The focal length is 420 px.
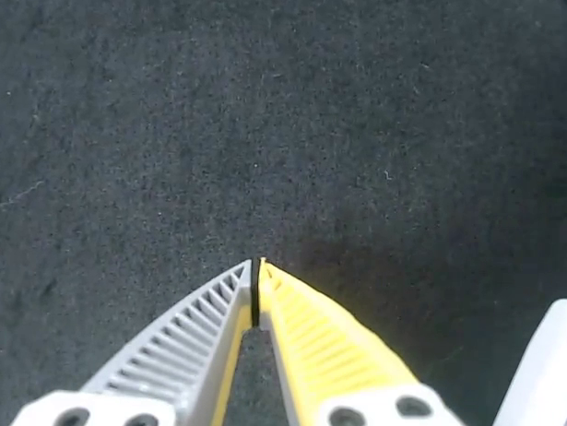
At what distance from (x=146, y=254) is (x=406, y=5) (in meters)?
0.128

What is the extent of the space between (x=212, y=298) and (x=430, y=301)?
0.069 metres

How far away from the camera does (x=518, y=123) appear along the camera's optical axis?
13.6cm

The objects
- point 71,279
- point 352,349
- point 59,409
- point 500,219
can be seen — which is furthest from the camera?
point 71,279

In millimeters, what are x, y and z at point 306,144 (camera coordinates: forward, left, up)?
(147, -8, 24)

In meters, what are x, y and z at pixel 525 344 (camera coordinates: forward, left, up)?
(0.128, -0.072, -0.039)

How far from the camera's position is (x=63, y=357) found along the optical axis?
15.1 centimetres

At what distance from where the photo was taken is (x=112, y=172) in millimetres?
158

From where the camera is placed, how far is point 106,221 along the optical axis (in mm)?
156

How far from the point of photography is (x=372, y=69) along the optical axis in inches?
5.78

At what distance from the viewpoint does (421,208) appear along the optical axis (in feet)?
0.451

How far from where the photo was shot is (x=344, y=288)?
0.138 meters

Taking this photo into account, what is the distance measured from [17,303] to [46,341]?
0.062 feet

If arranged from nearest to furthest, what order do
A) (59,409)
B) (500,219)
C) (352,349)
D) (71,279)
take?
(59,409) → (352,349) → (500,219) → (71,279)

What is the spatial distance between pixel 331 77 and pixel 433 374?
0.339 ft

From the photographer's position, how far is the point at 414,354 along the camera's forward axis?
0.433ft

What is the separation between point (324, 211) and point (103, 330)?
0.089 metres

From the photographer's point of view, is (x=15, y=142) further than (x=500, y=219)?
Yes

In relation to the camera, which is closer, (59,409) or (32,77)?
(59,409)

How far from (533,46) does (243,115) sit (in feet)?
0.326

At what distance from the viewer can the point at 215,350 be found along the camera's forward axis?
90 millimetres

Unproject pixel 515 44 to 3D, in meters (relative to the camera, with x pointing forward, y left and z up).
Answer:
(0.140, -0.077, 0.056)

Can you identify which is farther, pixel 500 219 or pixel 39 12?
pixel 39 12
